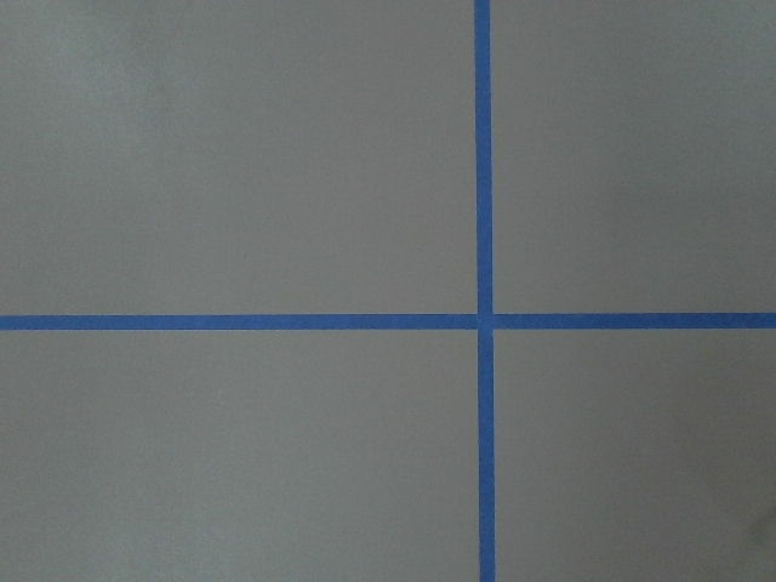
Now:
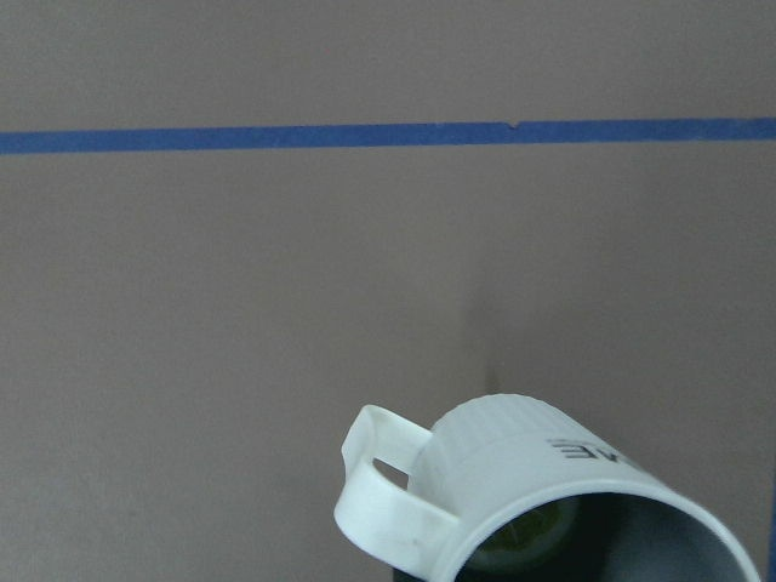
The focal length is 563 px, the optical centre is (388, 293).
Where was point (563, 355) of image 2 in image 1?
out of view
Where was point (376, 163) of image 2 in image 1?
out of view
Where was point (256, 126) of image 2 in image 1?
[741, 312]
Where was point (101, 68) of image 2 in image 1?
[617, 268]
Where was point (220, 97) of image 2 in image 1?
[712, 290]
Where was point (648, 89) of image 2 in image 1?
out of view
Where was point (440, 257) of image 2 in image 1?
out of view
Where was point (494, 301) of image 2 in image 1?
out of view
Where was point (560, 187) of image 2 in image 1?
out of view
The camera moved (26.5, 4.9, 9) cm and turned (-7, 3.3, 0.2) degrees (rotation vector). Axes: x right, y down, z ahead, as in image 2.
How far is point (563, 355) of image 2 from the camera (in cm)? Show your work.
Same point in image 1: out of view, so can't triangulate
Depth by eye ≈ 28.2 cm
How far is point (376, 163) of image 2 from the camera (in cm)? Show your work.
Same point in image 1: out of view, so can't triangulate
Depth by eye ≈ 27.3 cm
